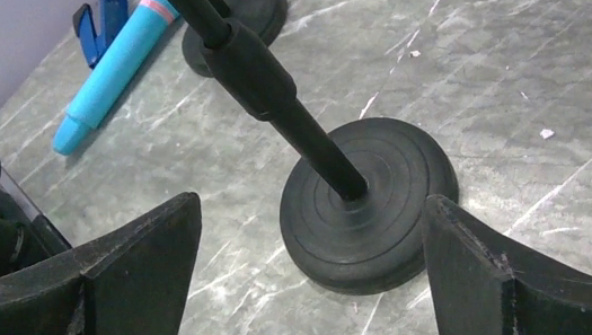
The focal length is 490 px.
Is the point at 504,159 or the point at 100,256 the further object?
the point at 504,159

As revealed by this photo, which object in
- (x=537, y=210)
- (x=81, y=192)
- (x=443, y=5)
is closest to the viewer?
(x=537, y=210)

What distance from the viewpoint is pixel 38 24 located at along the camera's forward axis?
2.159 feet

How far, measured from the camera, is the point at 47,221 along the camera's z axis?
18.18 inches

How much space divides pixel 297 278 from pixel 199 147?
0.16 m

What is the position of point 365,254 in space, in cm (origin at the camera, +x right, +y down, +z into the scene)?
(3.8, 4.7, 26.6)

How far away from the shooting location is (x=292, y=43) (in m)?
0.41

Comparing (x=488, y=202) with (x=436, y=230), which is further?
(x=488, y=202)

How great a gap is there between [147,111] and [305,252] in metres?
0.26

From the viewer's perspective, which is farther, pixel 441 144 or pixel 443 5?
pixel 443 5

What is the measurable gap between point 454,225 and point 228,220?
25.2 centimetres

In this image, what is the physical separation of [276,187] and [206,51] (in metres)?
0.16

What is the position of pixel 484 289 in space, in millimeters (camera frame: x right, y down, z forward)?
(35, 22, 89)

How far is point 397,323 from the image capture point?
0.828ft

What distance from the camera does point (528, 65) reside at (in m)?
0.28

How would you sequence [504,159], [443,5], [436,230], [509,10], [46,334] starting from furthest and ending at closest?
[443,5]
[509,10]
[504,159]
[436,230]
[46,334]

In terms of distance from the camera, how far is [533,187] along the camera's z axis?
24.8 cm

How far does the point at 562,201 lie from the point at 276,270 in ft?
0.55

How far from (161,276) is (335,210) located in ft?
0.58

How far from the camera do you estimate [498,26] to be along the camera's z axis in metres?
0.31

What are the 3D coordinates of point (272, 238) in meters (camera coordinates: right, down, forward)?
(-0.015, 0.046, 0.320)

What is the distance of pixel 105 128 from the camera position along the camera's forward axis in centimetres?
49.2

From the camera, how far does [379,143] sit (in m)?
0.29
